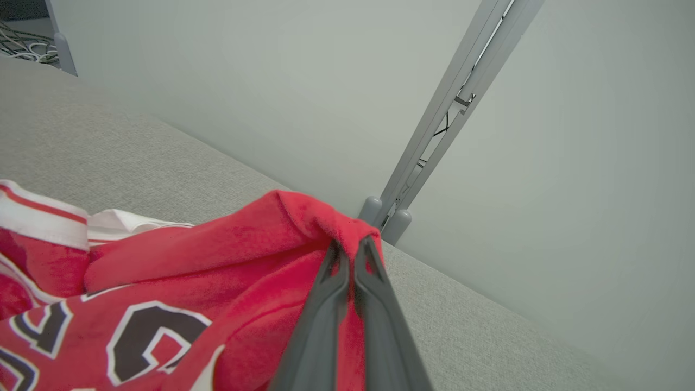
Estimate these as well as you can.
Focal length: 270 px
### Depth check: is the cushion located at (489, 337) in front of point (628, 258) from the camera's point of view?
Yes

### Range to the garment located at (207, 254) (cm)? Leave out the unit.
12.6

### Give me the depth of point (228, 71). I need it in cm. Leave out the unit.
56.1

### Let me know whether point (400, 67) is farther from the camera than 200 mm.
Yes

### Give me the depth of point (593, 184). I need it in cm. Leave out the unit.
42.4

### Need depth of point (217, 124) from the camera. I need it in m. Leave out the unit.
0.653

